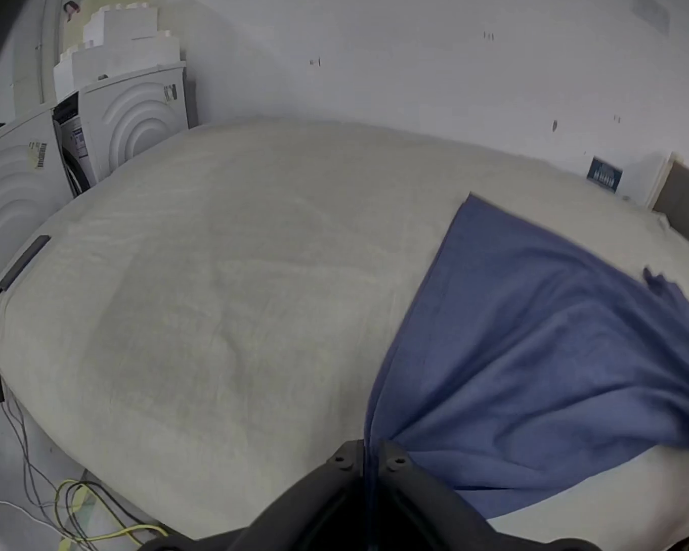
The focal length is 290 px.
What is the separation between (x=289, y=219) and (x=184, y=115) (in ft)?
3.948

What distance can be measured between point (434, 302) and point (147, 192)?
61.0cm

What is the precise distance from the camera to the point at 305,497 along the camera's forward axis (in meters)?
0.062

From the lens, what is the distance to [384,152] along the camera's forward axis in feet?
2.160

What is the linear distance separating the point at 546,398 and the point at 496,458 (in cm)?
7.6

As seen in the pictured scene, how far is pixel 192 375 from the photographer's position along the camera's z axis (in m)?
0.208

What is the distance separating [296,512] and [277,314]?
0.212 m

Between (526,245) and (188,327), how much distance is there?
42.9 cm

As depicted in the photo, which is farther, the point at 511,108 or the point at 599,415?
the point at 511,108

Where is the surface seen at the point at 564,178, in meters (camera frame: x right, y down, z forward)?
(0.749, -0.374, 0.778)

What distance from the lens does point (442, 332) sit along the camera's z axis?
24.5 centimetres

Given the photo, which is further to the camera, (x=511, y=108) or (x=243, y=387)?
(x=511, y=108)

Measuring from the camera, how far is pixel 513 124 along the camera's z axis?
92.5cm

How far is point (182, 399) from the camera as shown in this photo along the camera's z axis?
19.1cm

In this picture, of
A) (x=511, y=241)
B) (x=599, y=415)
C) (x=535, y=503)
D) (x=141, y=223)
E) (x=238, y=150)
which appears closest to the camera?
(x=535, y=503)

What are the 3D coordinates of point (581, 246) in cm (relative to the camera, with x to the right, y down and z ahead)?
(41.2, -6.8, 39.1)

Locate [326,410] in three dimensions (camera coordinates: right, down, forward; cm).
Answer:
(-1.4, 9.6, 19.0)

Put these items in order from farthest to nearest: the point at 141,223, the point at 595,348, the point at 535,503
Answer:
1. the point at 141,223
2. the point at 595,348
3. the point at 535,503

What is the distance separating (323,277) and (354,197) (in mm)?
197

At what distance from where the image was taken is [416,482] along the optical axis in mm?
66

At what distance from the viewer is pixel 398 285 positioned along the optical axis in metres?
0.294

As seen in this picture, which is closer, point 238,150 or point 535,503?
point 535,503

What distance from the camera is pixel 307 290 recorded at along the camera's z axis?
285 mm
